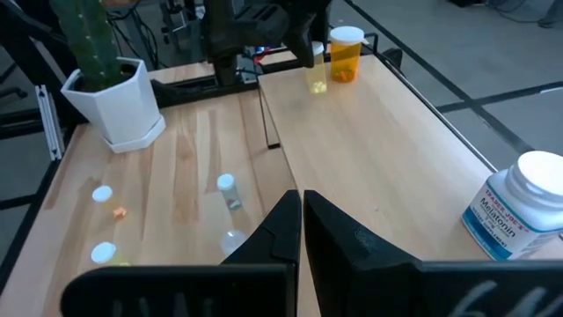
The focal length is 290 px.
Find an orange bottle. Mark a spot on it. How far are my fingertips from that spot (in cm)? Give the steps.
Where the fingertips would meet: at (308, 206), depth: about 10.9 cm
Orange bottle: at (346, 54), depth: about 38.9 cm
Forward = object depth - fingertip depth = 38.9 - 10.9 = 28.0 cm
Right of the fingertips: about 7.8 cm
Down from the fingertips: about -15.9 cm
Total distance = sqrt(forward^2 + right^2 + down^2) = sqrt(28.0^2 + 7.8^2 + (-15.9)^2) = 33.1 cm
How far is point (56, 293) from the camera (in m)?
0.385
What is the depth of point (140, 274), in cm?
3.5
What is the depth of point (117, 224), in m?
0.454
